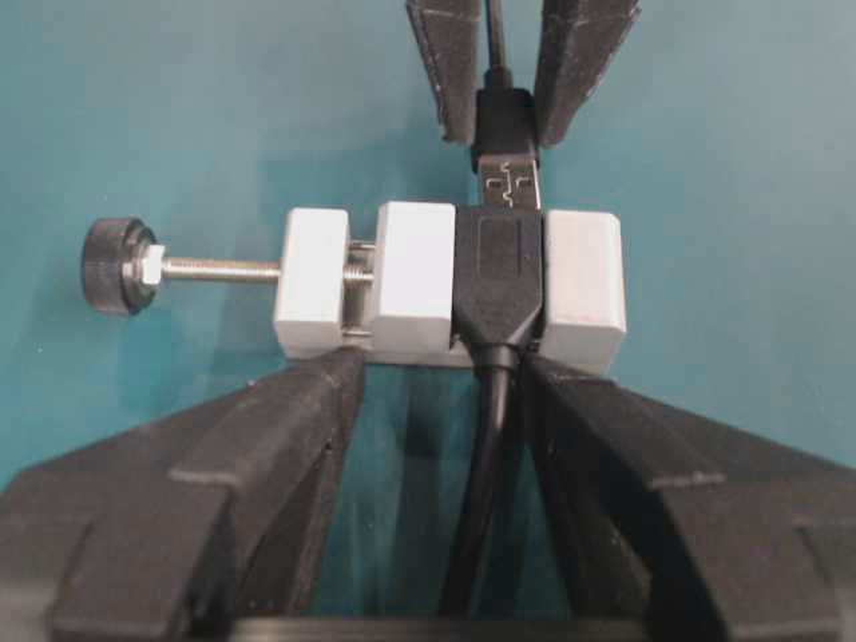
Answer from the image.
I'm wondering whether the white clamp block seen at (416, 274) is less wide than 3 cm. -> yep
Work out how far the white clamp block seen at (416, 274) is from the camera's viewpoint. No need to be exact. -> I'd say 0.15 m.
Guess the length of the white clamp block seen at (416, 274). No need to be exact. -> close to 0.03 m
